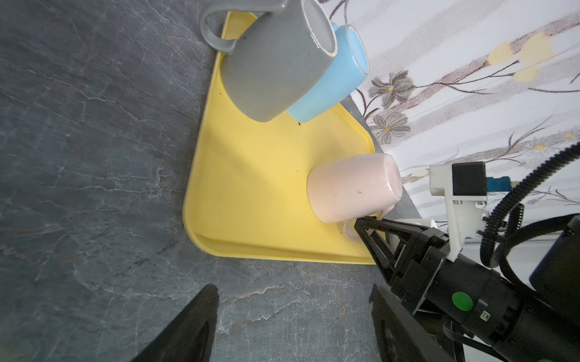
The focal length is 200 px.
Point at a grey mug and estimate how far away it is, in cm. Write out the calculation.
Pixel: (275, 63)
Endpoints: (220, 69), (330, 23)
Size in the image = √((330 − 220)² + (69 − 23)²) = 119 px
Actual size ≈ 11.3 cm
Depth = focal length × actual size / size in the image = 200 × 11.3 / 119 = 19.0 cm
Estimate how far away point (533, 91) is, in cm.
43.0
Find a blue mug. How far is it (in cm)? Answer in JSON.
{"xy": [345, 74], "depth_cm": 23.0}
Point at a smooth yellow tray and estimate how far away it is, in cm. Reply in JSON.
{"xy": [248, 215], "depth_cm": 19.9}
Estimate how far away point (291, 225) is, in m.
0.24
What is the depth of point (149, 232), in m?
0.14
